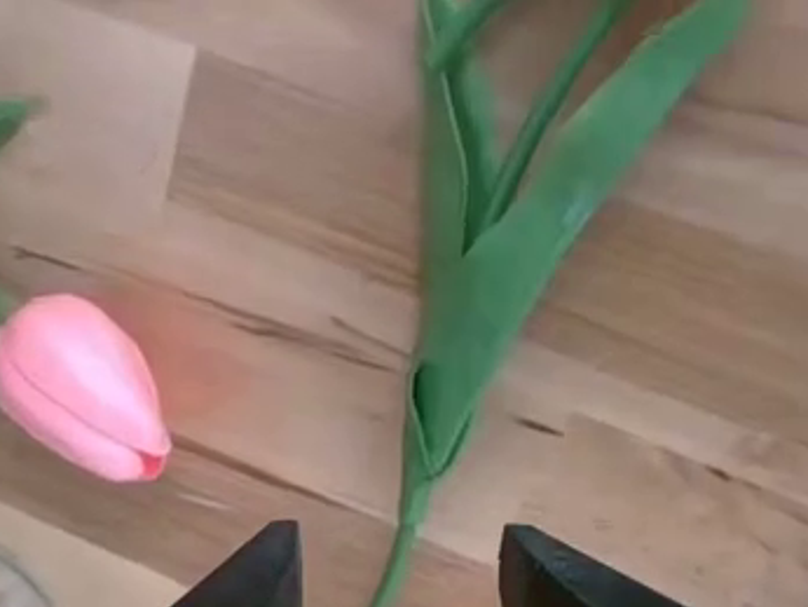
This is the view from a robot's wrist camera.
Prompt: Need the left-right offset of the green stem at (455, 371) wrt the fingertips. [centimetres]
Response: 1.2 centimetres to the right

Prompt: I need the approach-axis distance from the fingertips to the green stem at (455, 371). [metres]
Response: Around 0.046 metres

